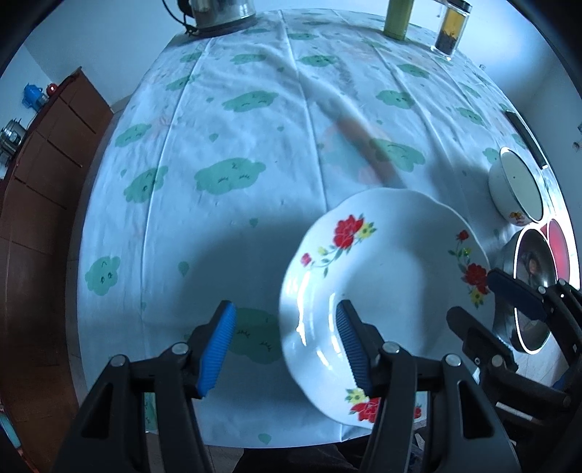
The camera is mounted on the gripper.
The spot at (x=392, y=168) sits 20 cm from the camera.
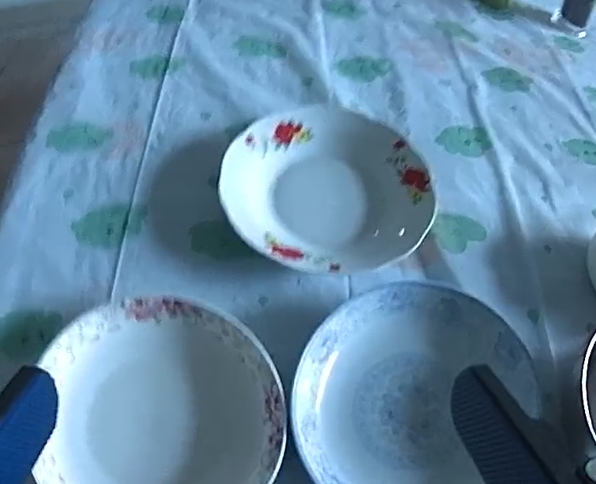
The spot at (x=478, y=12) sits 61 cm from the camera.
